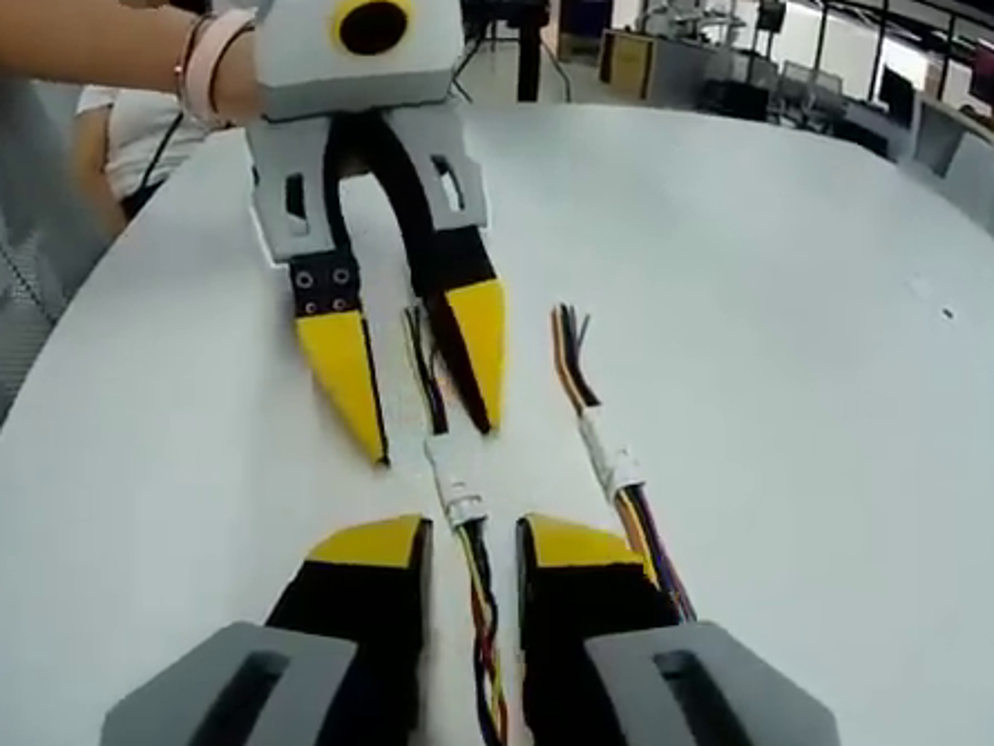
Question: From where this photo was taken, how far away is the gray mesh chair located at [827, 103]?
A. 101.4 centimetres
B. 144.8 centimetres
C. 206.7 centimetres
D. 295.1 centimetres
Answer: D.

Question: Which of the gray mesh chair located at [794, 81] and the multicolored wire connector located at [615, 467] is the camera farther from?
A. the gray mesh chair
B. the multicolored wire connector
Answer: A.

